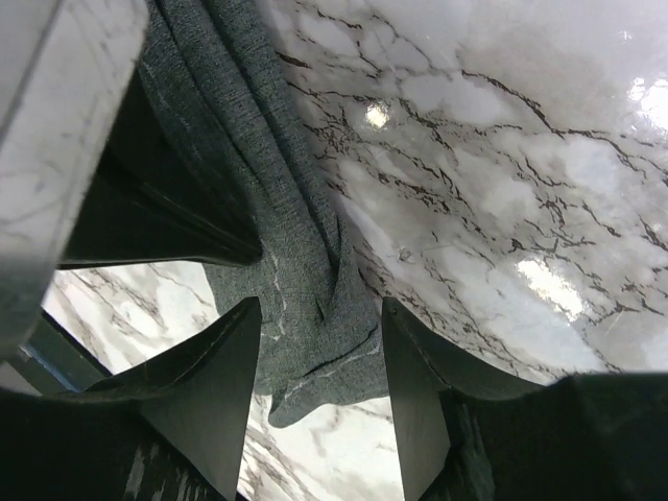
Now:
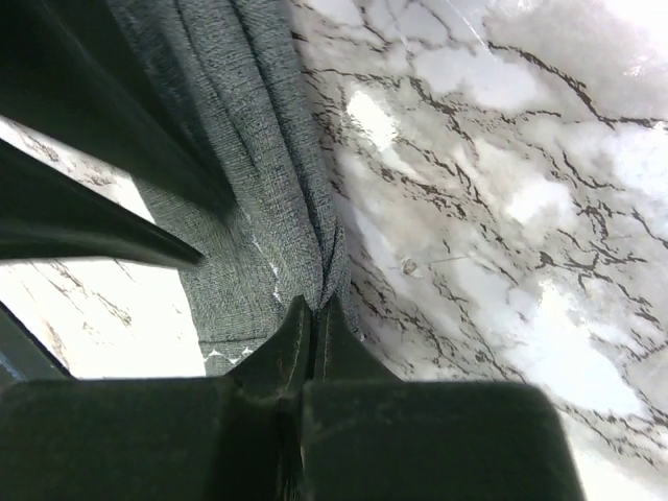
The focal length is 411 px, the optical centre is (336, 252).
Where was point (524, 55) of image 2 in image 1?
[490, 81]
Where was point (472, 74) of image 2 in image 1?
[449, 96]
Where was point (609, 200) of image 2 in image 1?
[563, 196]
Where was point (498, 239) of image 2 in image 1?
[477, 229]
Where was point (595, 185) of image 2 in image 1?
[552, 183]
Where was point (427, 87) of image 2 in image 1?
[413, 106]
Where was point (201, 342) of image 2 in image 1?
hidden
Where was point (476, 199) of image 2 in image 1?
[457, 197]
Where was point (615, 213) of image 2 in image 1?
[569, 206]
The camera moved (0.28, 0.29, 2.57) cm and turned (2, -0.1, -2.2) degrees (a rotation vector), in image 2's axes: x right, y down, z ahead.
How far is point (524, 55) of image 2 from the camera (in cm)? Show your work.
Match in image 1: (490, 81)
Lens distortion: small
With the camera's turn undone = (490, 81) rotated by (-2, 0.1, 2.2) degrees = (495, 103)
Disparity in y = 103 - 55 = 48 px
Pixels from centre = 103 - 252 = -149 px
Depth = (focal length * move down - pixels from centre * move ahead) / disparity = (411 * 0.29 - (-149) * 2.57) / 48 = (119.19 - (-382.93)) / 48 = 502.12 / 48 = 10.5 cm
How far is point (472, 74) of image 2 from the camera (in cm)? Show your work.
Match in image 1: (449, 96)
Lens distortion: small
With the camera's turn undone = (449, 96) rotated by (-2, 0.1, 2.2) degrees = (454, 117)
Disparity in y = 117 - 74 = 43 px
Pixels from centre = 117 - 252 = -135 px
Depth = (focal length * move down - pixels from centre * move ahead) / disparity = (411 * 0.29 - (-135) * 2.57) / 43 = (119.19 - (-346.95)) / 43 = 466.14 / 43 = 10.8 cm
